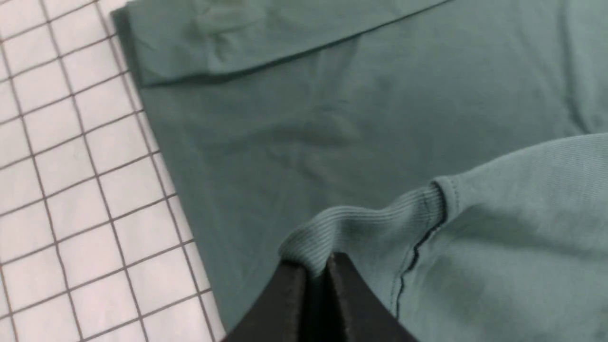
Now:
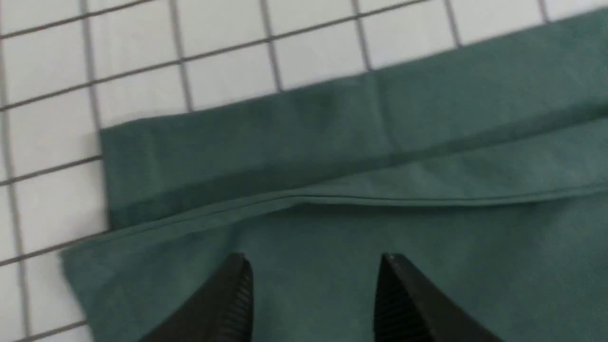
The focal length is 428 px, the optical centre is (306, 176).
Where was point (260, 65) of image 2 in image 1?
out of view
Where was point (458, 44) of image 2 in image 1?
out of view
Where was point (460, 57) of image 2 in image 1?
out of view
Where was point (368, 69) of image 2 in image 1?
out of view
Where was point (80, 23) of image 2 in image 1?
out of view
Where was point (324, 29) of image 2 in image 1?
out of view
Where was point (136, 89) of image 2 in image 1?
out of view
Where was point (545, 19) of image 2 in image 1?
out of view
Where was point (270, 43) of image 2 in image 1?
out of view
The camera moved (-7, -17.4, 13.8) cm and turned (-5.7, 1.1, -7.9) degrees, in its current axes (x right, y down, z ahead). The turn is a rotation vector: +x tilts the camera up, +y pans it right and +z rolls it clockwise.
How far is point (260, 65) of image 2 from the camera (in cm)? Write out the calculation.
Same point in image 1: out of view, so can't triangulate
Depth ~ 22.0 cm
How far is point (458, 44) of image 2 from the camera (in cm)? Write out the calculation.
Same point in image 1: out of view, so can't triangulate
Depth ~ 21.7 cm
